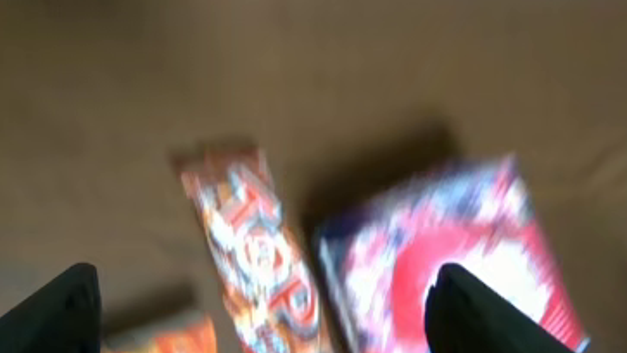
gap fingertips the brown-and-red chocolate bar	20 centimetres
